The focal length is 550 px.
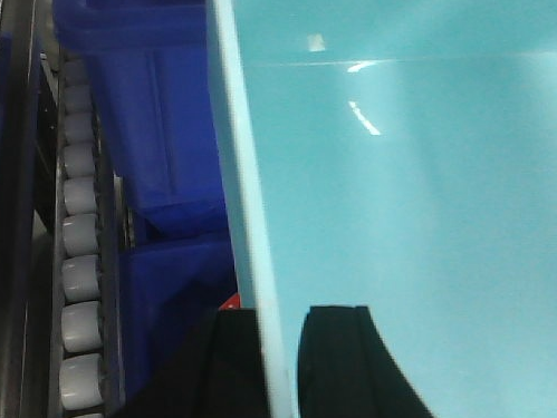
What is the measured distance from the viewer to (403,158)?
23.0 cm

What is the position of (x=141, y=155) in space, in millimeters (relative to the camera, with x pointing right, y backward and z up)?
(-100, -402, 39)

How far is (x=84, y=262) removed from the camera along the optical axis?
0.390m

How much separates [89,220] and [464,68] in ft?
0.980

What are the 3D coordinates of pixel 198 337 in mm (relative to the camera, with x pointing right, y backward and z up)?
(-15, -102, -23)

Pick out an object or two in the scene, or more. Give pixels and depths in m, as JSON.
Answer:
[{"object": "blue bin", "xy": [457, 198], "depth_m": 0.228}]

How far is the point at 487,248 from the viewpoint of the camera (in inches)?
8.79

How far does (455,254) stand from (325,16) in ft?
0.356

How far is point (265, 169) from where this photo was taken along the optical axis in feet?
0.745

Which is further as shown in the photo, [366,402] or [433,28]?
[433,28]

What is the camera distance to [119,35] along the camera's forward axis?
29.4 cm

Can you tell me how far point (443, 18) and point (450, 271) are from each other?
0.344 feet

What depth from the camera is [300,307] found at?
0.682 feet

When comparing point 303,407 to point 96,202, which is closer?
point 303,407

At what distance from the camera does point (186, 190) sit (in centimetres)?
45.9

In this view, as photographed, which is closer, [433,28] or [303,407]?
[303,407]

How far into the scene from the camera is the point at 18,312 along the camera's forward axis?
1.361ft
